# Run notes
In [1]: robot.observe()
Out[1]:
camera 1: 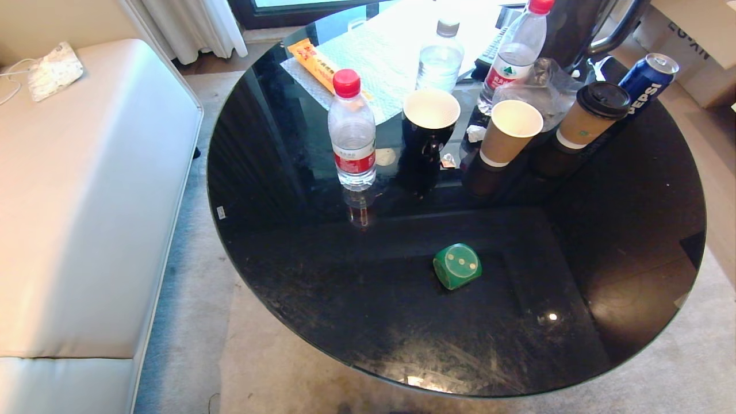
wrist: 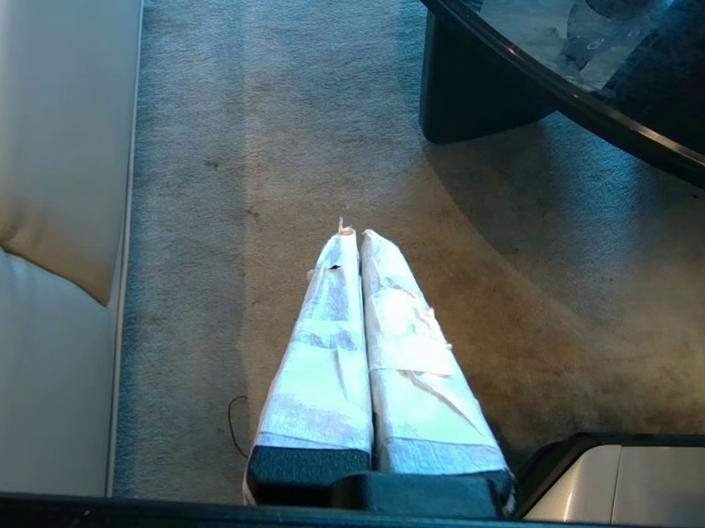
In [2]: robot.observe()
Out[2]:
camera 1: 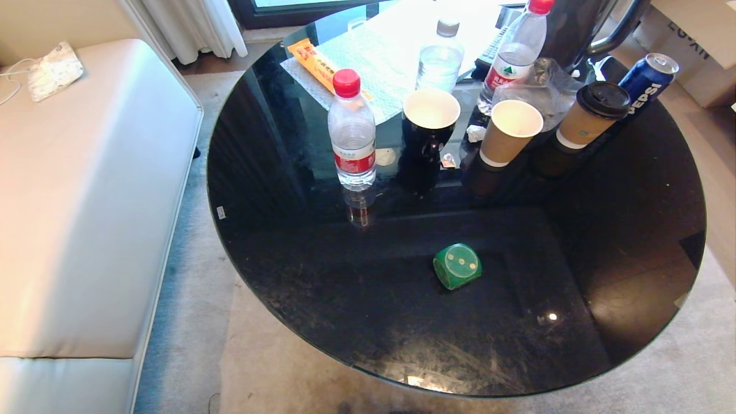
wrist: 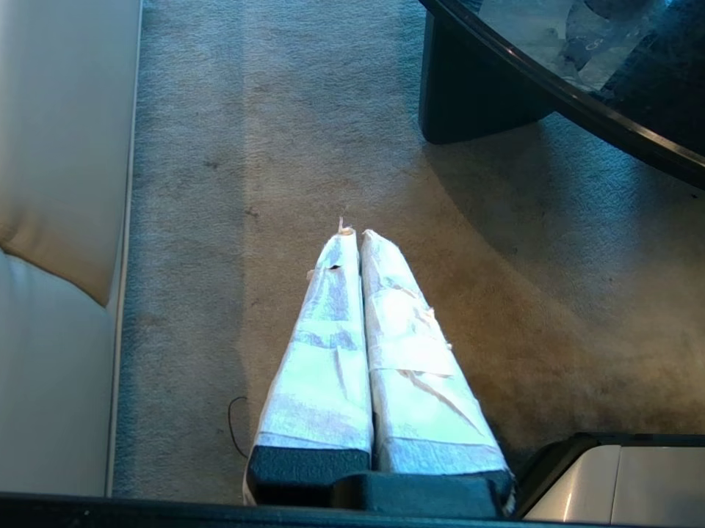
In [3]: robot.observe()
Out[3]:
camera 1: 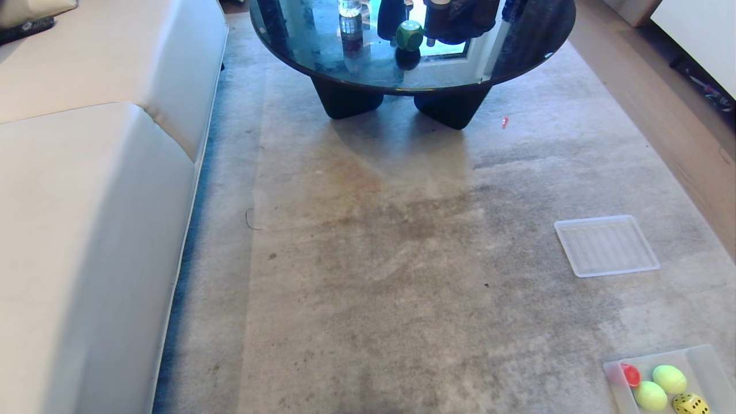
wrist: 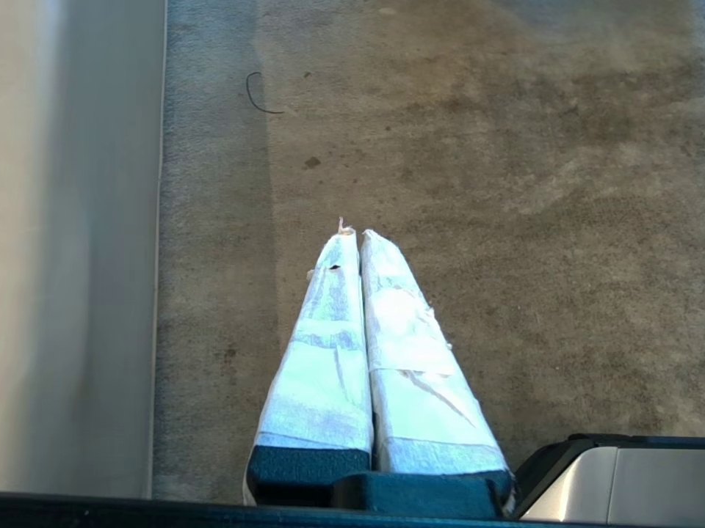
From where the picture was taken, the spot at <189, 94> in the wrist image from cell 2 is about 80 centimetres away.
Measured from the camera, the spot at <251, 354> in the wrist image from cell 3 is 67 centimetres away.
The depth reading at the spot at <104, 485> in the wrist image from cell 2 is 44 centimetres.
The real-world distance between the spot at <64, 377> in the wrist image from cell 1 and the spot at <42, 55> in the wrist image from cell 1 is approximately 27 centimetres.
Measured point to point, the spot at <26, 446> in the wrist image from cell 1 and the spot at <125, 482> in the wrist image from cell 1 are 33 centimetres apart.
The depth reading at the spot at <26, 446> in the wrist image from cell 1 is 31 centimetres.
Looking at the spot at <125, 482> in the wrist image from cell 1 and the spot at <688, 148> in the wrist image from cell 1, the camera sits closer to the spot at <688, 148> in the wrist image from cell 1.
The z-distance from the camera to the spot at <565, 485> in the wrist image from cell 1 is 40 centimetres.
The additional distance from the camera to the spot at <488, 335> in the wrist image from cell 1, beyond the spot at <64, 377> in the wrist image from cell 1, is 32 centimetres.
